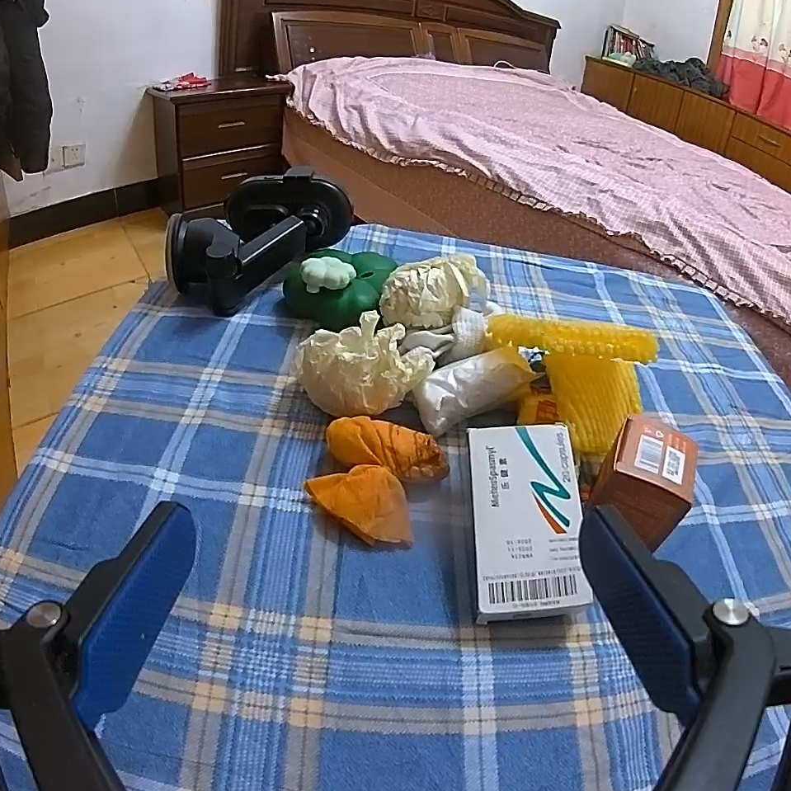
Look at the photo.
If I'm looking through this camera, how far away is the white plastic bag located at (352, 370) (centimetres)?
26.2 cm
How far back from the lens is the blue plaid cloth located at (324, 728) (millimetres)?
154 mm
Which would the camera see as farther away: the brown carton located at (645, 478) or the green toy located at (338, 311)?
The green toy
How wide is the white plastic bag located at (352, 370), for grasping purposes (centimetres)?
6.2 cm
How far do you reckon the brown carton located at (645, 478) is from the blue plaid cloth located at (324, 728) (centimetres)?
17.2 cm
